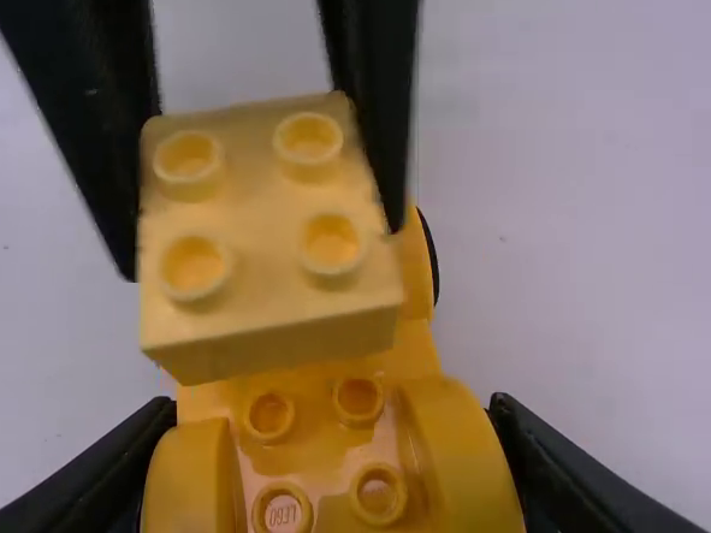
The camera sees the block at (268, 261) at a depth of 6cm.
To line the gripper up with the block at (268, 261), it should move 1cm left and 5cm up.
